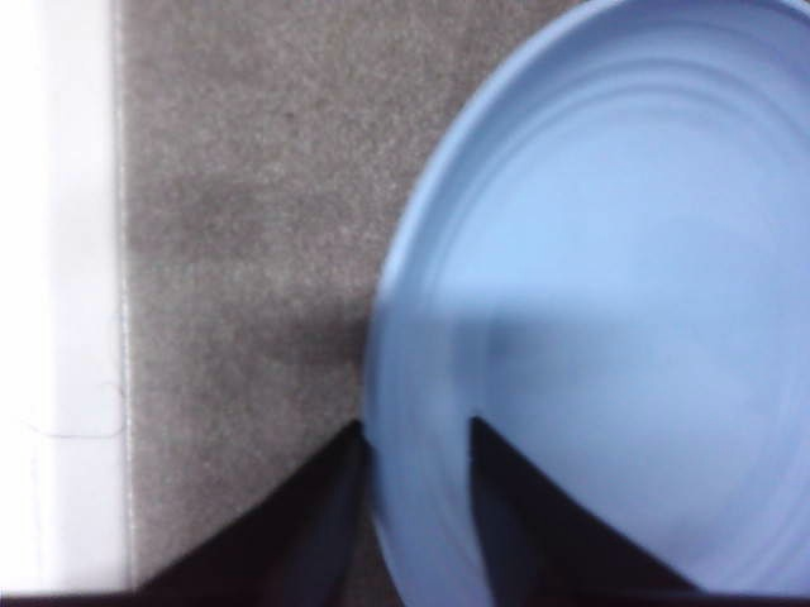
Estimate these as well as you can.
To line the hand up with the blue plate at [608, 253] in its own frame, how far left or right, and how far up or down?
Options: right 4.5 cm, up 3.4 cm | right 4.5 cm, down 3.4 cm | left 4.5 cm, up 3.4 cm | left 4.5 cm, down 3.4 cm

right 4.5 cm, up 3.4 cm

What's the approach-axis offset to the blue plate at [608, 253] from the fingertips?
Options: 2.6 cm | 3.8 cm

2.6 cm

